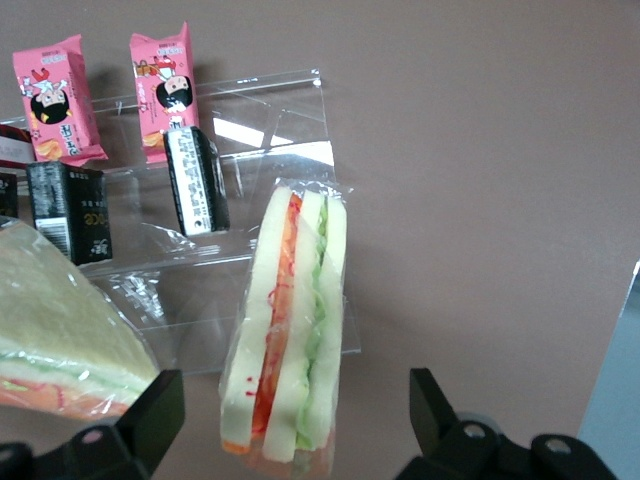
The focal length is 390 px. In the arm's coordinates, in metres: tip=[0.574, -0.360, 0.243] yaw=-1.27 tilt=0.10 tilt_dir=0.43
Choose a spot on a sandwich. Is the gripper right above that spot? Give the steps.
Sandwich: pixel (291, 340)
Where the gripper would land: (304, 355)
Error right in the image ≈ -0.006 m
Error up in the image ≈ 0.006 m
Image right, in the arm's axes = (cos(yaw), sin(yaw)) = (cos(-1.27), sin(-1.27)) = (0.296, -0.955)
Image up, in the arm's axes = (-sin(yaw), cos(yaw)) = (0.955, 0.296)
Move = error right × image right + error up × image up = -0.006 × (0.296, -0.955) + 0.006 × (0.955, 0.296) = (0.004, 0.008) m
Goal = tip + move = (0.574, -0.360) + (0.004, 0.008) = (0.578, -0.352) m
Distance to move = √(0.004² + 0.008²) = 0.009 m
Lined up (within 0.02 m)? 0.009 < 0.02, so yes
